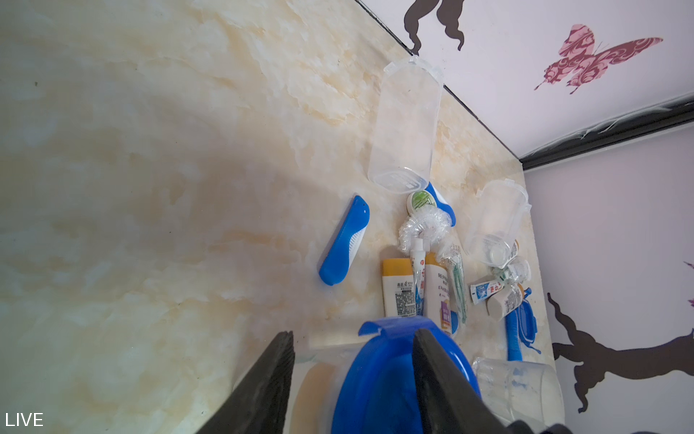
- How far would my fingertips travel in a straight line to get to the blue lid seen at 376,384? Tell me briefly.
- My estimate: 1.7 cm.
